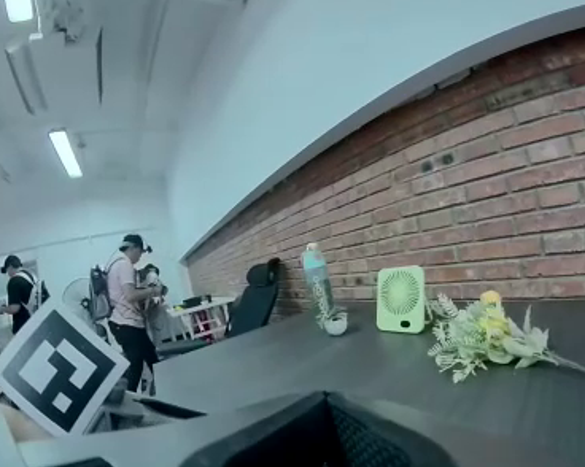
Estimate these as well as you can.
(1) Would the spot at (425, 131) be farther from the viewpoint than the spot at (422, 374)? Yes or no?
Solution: Yes.
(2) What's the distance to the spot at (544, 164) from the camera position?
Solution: 41.7 cm.
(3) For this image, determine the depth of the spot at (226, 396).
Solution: 39.5 cm.
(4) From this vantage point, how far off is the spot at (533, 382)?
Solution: 18.3 cm.
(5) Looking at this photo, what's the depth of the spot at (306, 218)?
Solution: 126.6 cm.
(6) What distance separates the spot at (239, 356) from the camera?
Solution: 60.8 cm.
